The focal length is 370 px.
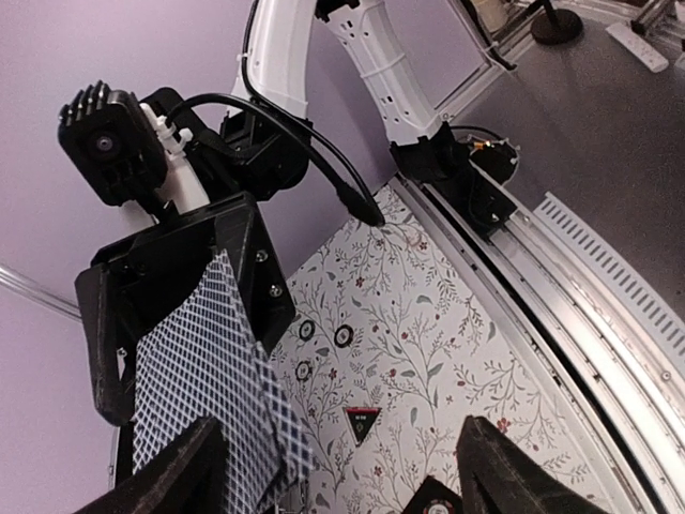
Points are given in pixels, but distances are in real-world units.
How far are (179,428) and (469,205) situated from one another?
0.509 metres

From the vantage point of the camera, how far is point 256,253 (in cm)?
16.0

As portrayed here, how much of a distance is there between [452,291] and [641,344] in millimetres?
266

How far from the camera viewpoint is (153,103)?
0.215m

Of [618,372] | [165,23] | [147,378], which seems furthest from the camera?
[165,23]

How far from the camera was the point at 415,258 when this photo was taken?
56.7cm

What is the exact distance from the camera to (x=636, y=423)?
25.9 centimetres

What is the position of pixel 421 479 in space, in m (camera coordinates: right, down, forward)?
(0.103, 0.286, 0.393)

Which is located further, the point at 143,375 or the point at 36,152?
the point at 36,152

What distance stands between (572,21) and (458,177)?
443 mm

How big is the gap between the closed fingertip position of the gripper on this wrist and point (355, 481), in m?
0.448

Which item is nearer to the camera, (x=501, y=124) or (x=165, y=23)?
(x=165, y=23)

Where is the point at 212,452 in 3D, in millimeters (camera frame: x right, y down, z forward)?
(-32, 50, 78)

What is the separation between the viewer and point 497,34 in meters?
0.645

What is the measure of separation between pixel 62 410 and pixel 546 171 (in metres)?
0.960

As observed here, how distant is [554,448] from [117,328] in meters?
0.413

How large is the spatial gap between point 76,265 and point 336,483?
0.682 meters

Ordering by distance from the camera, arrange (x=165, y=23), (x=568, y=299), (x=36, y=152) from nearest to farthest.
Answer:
(x=568, y=299), (x=165, y=23), (x=36, y=152)

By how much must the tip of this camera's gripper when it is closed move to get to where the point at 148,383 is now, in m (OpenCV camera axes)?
(-0.078, 0.001, 0.034)

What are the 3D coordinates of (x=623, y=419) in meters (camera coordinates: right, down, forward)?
(0.294, 0.172, 0.271)

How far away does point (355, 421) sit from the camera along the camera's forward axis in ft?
1.639

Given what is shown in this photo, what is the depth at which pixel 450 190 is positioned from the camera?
1.722ft

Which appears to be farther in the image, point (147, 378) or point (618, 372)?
point (618, 372)

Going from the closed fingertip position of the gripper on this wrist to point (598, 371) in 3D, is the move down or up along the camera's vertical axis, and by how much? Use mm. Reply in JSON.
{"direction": "down", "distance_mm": 77}

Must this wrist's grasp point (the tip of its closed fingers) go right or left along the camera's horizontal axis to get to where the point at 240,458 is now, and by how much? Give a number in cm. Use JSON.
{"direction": "left", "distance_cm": 2.7}

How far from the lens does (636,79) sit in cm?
39.7

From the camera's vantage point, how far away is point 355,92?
24.18 inches
